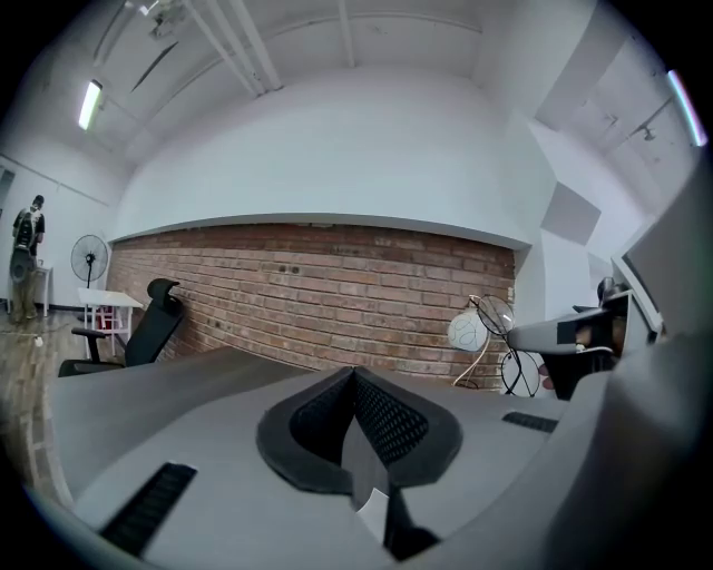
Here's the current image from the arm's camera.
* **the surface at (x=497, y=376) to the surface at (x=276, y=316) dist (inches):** 43.4
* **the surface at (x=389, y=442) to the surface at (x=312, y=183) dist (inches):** 32.6
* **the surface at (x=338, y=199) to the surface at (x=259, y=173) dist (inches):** 20.0
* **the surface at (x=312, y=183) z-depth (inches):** 26.0
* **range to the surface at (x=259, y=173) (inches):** 28.2
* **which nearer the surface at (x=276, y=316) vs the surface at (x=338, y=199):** surface at (x=338, y=199)
